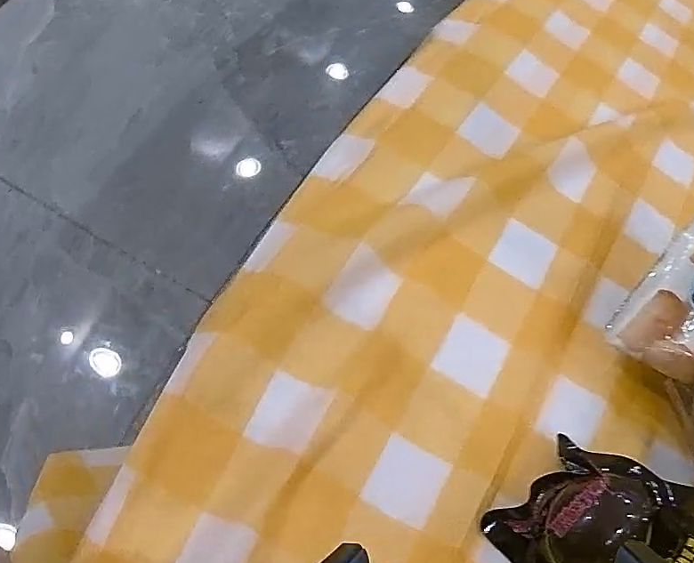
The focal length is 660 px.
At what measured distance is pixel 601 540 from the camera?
0.21m

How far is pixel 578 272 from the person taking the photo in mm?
299

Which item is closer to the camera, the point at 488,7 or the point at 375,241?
the point at 375,241

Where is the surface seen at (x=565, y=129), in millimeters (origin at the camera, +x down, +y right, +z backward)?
(-87, 116, -346)

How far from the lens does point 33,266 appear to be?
696 millimetres

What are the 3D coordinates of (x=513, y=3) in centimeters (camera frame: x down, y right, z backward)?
(-18.3, 9.7, -39.2)

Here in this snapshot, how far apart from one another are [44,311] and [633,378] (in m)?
0.61

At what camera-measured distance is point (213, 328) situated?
25.5 cm

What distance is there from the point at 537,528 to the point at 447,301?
10.2 cm

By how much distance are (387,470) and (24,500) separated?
1.654ft

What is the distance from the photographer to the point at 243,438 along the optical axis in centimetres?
23.6

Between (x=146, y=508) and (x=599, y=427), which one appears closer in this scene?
(x=146, y=508)

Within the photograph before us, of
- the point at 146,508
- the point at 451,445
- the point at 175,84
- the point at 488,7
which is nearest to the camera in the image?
the point at 146,508

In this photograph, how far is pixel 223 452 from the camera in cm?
23.3

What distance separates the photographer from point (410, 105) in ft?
1.09

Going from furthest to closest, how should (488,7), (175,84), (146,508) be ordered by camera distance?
1. (175,84)
2. (488,7)
3. (146,508)

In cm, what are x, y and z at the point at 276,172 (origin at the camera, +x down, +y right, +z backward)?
(-13.3, -8.9, -80.4)

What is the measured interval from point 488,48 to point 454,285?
0.16 metres

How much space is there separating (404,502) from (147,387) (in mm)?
480

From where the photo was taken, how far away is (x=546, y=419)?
260mm

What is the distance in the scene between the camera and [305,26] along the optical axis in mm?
938

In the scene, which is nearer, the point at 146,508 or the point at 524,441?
the point at 146,508

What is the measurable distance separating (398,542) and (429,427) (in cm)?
4.7
